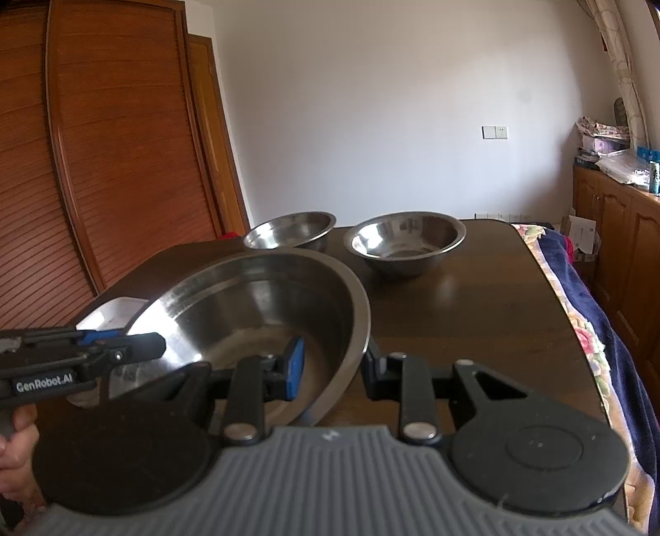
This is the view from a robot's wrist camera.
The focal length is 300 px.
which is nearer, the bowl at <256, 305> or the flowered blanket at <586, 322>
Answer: bowl
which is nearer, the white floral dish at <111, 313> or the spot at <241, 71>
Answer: white floral dish at <111, 313>
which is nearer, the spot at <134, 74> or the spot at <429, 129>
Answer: spot at <134, 74>
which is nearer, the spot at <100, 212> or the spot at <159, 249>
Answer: spot at <100, 212>
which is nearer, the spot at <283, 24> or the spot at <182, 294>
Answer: spot at <182, 294>
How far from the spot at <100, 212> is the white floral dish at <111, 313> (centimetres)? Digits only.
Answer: 69.0
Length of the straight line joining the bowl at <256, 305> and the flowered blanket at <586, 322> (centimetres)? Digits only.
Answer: 79.5
